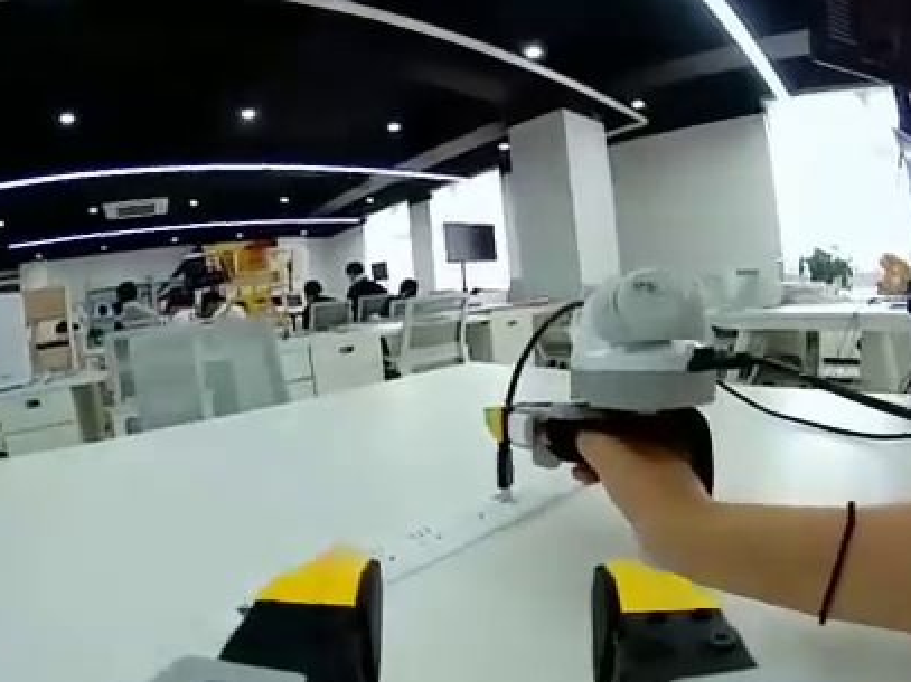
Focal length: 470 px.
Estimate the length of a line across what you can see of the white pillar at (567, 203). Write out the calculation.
Physical span ≈ 98.2 cm
Opposite edges: (512, 208), (613, 200)
Span in pixels = √((613 − 512)² + (208 − 200)²) = 101 px
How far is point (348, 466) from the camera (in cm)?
50.1
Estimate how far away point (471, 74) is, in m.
3.687
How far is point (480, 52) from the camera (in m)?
3.270
